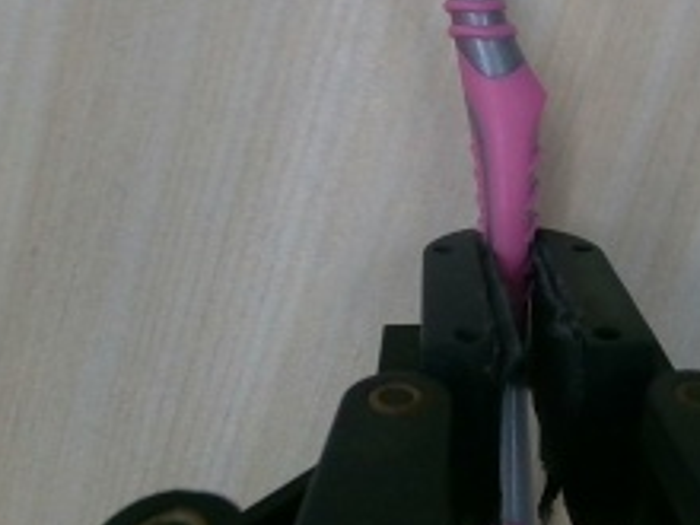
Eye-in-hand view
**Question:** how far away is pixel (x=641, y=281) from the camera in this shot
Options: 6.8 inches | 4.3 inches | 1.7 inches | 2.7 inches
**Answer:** 4.3 inches

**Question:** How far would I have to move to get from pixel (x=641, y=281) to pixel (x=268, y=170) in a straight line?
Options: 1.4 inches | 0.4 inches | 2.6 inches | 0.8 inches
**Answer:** 2.6 inches

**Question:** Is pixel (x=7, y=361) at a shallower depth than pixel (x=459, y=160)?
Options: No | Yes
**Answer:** No

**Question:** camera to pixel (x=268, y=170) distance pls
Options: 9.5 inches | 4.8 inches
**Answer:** 4.8 inches

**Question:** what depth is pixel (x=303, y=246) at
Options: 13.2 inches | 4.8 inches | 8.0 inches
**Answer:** 4.8 inches

